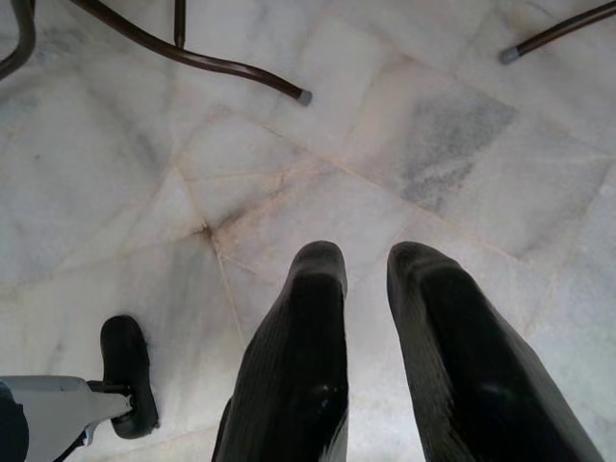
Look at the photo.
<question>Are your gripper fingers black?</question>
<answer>Yes, they're black.</answer>
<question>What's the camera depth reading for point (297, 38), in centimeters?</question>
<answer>75.9cm</answer>
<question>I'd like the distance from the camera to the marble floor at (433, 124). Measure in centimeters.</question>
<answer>71.7cm</answer>
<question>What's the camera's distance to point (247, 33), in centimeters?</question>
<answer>76.6cm</answer>
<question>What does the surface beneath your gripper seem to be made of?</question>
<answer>It seems to be made of marble.</answer>
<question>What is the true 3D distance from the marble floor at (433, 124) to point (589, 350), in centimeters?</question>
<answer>46.3cm</answer>
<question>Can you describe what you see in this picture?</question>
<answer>I see a pale, veined stone-like floor from above, with two black gripper fingers reaching in from the bottom, thin brown metal-looking legs at the top, and a grey and black object at the lower left.</answer>
